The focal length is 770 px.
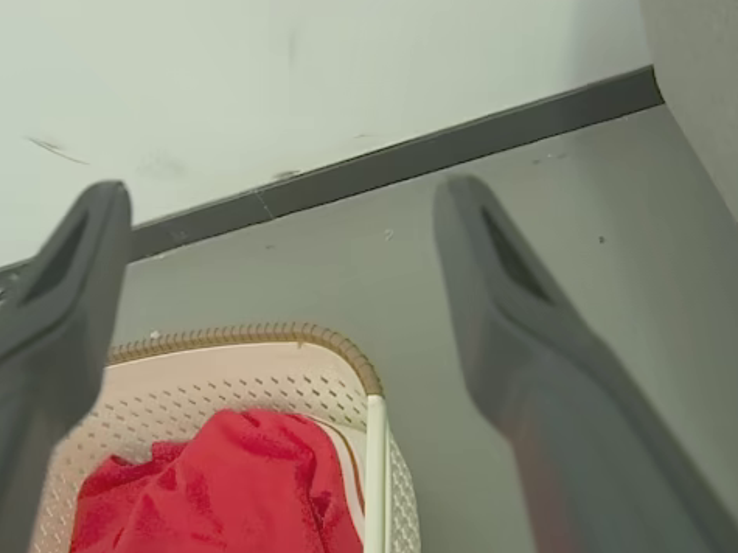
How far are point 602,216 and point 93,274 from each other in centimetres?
62.9

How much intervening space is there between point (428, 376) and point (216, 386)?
174mm

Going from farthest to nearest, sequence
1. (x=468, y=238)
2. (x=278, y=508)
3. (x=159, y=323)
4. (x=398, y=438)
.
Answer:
(x=159, y=323) > (x=398, y=438) > (x=278, y=508) > (x=468, y=238)

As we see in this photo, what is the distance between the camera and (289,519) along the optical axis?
20.04 inches

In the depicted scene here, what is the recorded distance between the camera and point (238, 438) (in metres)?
0.540

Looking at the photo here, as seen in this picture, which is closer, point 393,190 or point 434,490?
point 434,490

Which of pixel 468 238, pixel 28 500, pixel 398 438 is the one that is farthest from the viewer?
pixel 398 438

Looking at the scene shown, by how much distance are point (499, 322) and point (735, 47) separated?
0.355m

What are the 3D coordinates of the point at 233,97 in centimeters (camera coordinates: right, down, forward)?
(-11.8, -15.9, 66.5)

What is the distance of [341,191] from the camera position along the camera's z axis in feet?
2.523

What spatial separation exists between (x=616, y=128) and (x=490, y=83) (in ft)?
0.419

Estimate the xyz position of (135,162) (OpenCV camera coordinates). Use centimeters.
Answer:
(-22.4, -11.0, 71.7)

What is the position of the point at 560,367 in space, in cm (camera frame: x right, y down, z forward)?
(1.8, 0.9, 8.2)

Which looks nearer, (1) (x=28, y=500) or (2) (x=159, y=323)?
(1) (x=28, y=500)

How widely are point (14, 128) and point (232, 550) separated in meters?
0.426

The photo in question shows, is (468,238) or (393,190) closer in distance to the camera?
(468,238)

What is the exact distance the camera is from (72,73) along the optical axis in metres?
0.627

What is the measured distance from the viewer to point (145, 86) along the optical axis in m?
0.646

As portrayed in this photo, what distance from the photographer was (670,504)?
0.070 meters

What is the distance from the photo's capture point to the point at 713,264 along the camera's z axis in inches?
24.49

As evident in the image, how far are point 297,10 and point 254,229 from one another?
0.265m

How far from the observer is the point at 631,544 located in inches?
2.70

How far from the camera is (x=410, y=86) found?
26.54 inches
